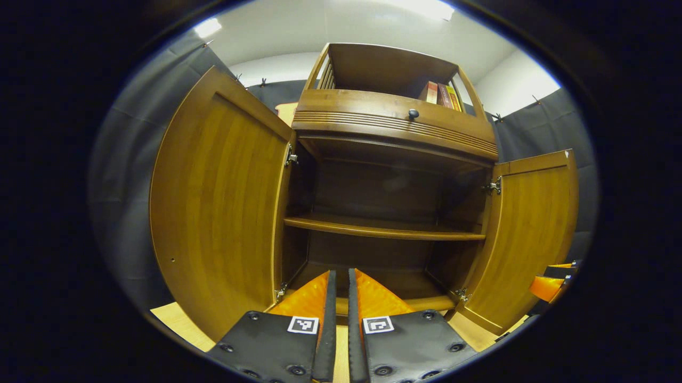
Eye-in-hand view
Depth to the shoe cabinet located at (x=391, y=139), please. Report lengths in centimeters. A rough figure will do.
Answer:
approximately 35 centimeters
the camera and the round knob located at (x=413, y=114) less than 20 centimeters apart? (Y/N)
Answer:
N
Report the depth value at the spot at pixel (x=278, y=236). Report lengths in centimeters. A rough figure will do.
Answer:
approximately 36 centimeters
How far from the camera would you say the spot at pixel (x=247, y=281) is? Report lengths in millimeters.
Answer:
approximately 239 millimeters
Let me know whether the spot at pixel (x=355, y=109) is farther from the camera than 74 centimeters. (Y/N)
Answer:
N
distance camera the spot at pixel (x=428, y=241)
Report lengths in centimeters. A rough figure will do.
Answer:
approximately 67 centimeters
